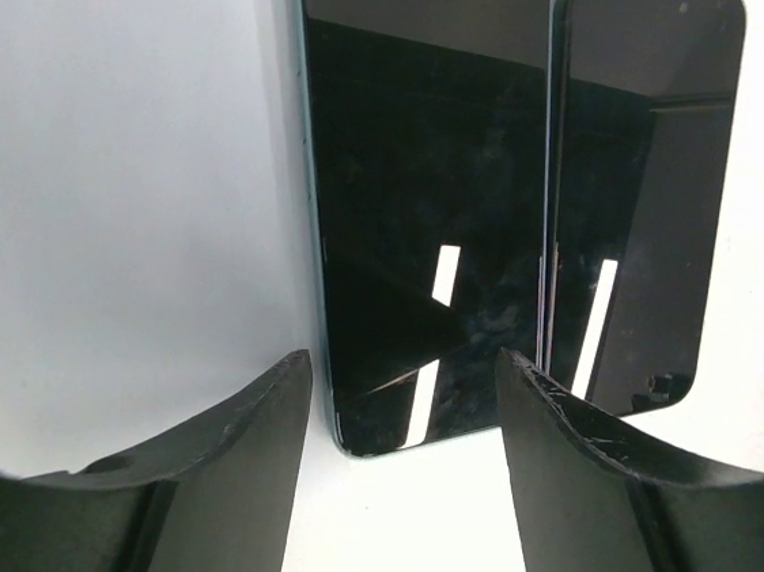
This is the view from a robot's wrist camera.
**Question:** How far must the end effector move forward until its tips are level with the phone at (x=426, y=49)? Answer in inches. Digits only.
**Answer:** 2.3

